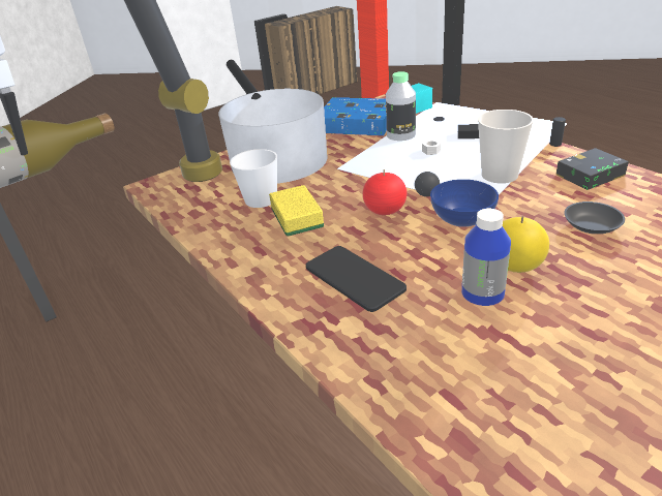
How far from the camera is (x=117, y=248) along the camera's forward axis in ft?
6.934

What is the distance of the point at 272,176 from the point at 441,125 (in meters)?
0.446

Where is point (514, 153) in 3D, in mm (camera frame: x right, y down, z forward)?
(306, -158, 907)

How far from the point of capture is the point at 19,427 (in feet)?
4.687

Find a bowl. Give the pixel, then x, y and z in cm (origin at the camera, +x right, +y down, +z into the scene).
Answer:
(594, 217), at (40.1, -4.6, 82.8)

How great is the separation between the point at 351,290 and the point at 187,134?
0.489 metres

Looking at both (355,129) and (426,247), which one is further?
(355,129)

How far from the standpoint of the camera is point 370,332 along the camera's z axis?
0.669m

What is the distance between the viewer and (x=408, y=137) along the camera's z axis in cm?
112.7

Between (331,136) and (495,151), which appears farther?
(331,136)

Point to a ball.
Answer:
(426,183)

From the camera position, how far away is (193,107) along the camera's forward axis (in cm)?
97.6

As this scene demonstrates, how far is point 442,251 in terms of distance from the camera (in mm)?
795

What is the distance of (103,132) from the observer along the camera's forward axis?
84.7 centimetres

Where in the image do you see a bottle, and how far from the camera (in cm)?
[400, 109], 109.0 cm

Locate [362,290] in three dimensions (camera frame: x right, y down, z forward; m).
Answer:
(0.042, 0.057, 0.723)

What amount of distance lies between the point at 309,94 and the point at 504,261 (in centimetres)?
59.5

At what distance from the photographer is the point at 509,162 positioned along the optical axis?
0.917m

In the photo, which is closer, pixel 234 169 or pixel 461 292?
pixel 461 292

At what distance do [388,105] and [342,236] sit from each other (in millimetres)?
381
